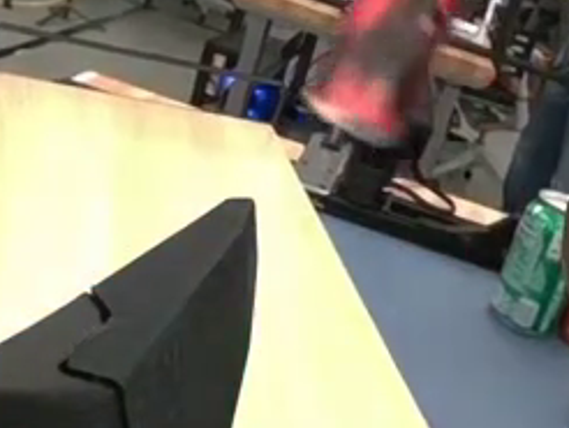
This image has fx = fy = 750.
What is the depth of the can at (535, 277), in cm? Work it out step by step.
Actual size ~ 13.1 cm
Edges: (518, 329), (563, 195)
Size in the image = sqrt((563 - 518)**2 + (329 - 195)**2) = 141 px
Distance = focal length * actual size / size in the image = 750 * 13.1 / 141 = 69.7 cm
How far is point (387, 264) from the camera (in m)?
0.758
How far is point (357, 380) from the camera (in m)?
0.310
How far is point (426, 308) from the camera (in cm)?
69.4
